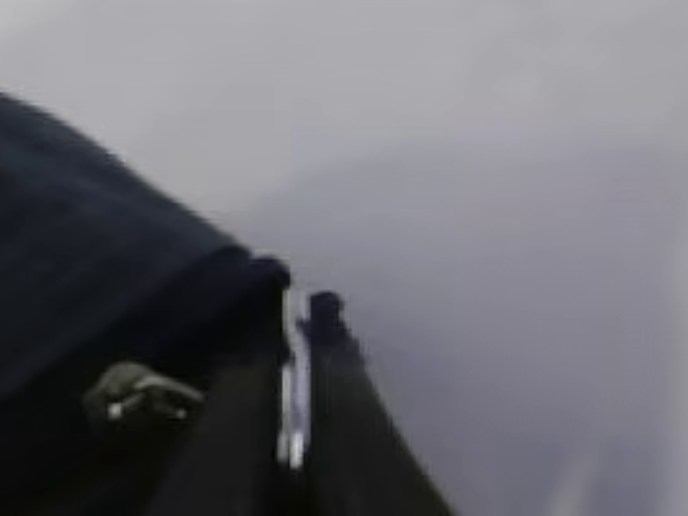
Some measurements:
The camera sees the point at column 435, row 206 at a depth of 28.6 centimeters.
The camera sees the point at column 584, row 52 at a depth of 29.3 centimeters.
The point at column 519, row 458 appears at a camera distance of 27.2 centimeters.
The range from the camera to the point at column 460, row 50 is 29.4 centimeters.
